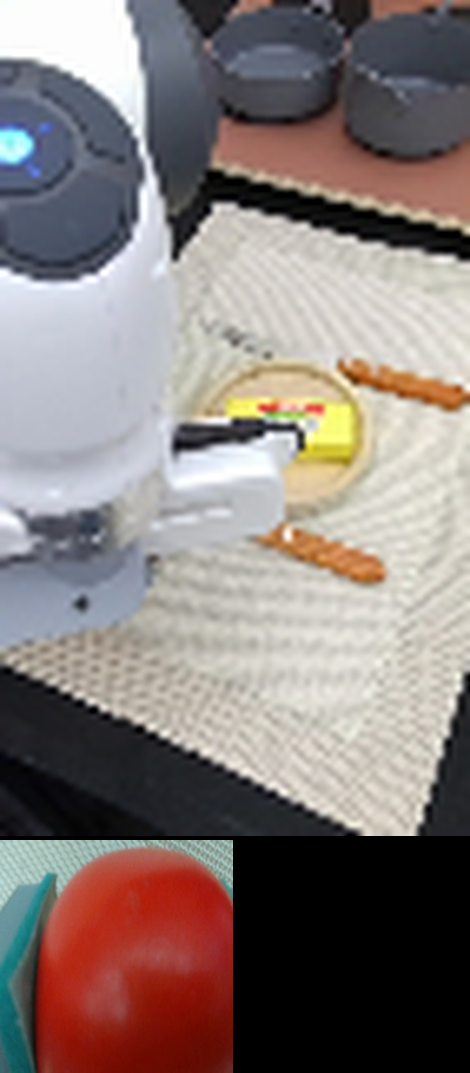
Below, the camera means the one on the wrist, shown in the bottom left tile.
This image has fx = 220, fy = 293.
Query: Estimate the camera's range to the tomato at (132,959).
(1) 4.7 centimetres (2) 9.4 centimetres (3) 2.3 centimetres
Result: (1)
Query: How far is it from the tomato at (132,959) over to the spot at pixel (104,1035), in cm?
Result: 1.3 centimetres.
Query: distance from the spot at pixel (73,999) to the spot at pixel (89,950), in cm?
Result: 0.9 centimetres.
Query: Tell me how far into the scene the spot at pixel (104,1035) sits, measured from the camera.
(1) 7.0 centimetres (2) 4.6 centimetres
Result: (2)
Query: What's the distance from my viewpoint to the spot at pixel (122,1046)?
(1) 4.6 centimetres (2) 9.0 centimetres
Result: (1)
